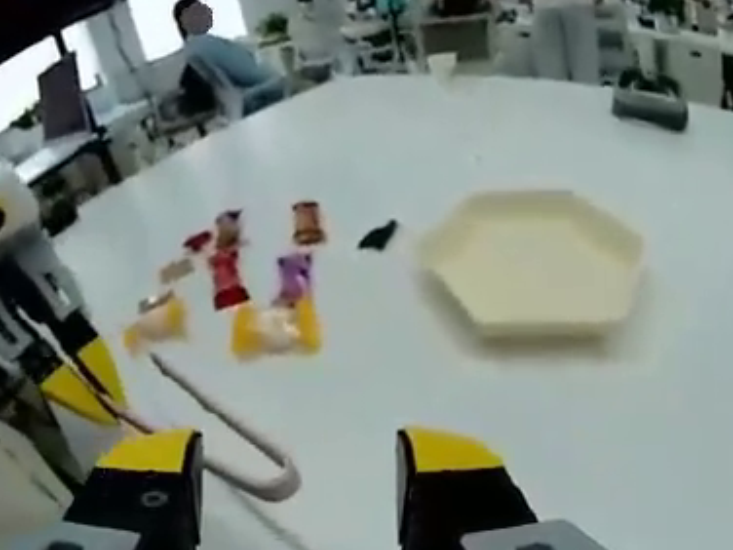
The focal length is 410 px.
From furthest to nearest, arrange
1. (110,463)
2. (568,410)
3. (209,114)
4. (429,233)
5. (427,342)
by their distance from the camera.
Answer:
1. (209,114)
2. (429,233)
3. (427,342)
4. (568,410)
5. (110,463)

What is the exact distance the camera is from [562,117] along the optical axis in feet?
2.248

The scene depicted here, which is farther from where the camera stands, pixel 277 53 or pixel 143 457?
pixel 277 53

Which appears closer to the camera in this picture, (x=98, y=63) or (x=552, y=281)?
(x=552, y=281)

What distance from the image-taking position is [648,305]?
1.002ft

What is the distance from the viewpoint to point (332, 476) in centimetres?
24.2

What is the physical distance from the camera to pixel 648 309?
0.302 meters

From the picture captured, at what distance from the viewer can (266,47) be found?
3409 millimetres

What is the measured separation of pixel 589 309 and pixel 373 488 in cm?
21.9

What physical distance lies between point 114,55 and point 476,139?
4805 mm

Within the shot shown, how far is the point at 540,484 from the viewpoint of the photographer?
0.214 metres

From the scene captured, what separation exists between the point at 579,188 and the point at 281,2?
19.335ft

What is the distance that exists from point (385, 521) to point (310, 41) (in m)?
3.782

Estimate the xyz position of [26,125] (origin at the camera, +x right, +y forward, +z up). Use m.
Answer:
(-2.278, 1.962, 0.992)

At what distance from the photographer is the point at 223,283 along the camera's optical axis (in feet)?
1.324

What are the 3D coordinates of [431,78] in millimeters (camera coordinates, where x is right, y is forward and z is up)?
(200, 1067, 544)

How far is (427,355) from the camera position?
31.2cm

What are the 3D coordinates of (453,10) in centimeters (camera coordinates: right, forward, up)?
(54.2, 193.4, 144.2)

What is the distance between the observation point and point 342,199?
54.0 centimetres

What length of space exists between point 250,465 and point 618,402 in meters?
0.258

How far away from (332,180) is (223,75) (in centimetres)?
175.8

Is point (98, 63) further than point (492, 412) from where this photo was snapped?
Yes

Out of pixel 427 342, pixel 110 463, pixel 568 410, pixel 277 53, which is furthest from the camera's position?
pixel 277 53
